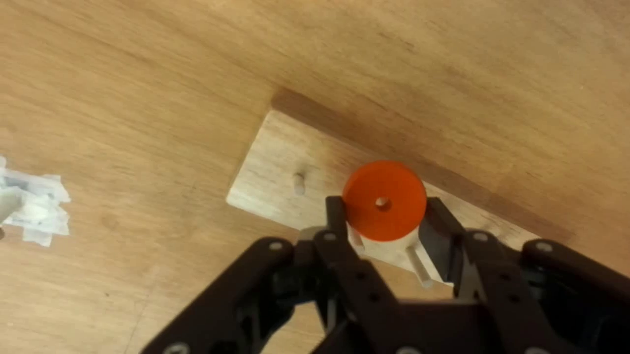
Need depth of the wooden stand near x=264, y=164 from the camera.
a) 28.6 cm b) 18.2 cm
b)

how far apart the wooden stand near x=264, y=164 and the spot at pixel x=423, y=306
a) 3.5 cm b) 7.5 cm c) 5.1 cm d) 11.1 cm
d)

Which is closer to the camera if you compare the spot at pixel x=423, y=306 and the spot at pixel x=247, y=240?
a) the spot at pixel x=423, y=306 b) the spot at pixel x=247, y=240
a)

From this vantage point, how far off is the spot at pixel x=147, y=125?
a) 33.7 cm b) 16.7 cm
b)

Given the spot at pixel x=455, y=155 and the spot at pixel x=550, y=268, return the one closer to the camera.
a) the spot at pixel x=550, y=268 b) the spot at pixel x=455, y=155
a)

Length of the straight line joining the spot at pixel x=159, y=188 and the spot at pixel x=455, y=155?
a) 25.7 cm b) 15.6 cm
b)

